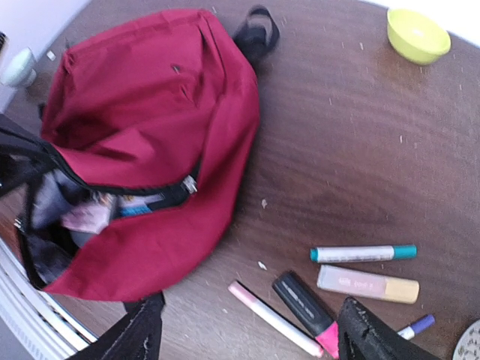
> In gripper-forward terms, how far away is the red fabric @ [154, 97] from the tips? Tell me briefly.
25.1 centimeters forward.
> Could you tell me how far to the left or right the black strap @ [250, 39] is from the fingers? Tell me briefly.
It's 0.7 centimeters to the right.
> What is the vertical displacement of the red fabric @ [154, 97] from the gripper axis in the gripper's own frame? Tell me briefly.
About 6.2 centimeters up.
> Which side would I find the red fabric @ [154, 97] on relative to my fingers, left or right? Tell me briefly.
That's left.
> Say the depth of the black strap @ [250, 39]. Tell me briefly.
30.5 centimeters.
